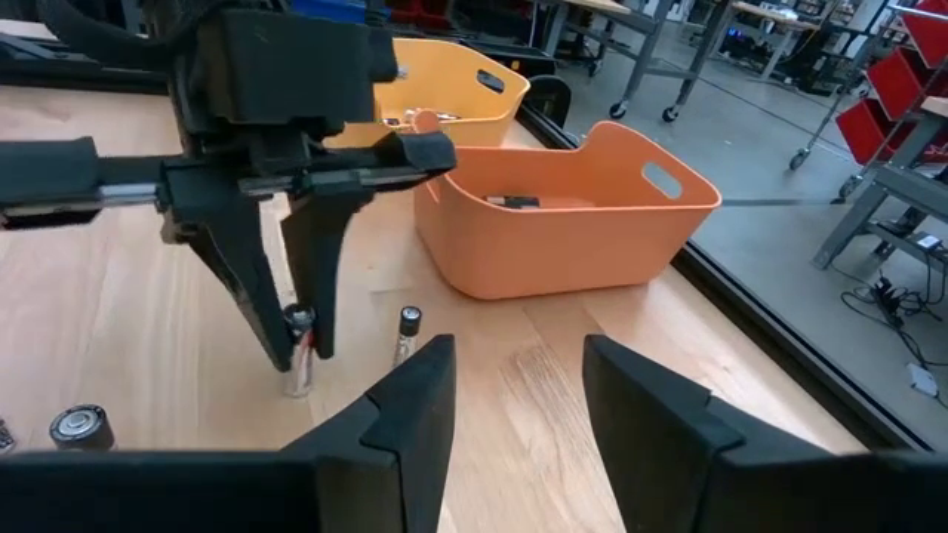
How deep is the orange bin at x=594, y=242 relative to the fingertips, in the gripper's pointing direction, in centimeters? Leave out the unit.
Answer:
18.3
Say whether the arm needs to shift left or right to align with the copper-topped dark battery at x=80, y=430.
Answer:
left
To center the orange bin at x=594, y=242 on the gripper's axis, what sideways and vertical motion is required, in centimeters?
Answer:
6.0 right, 3.1 down
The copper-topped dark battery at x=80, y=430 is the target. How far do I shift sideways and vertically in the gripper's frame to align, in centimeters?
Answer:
13.6 left, 4.5 down
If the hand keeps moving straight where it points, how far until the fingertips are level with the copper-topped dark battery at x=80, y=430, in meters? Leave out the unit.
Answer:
0.028
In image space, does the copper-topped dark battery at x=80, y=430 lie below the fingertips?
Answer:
yes
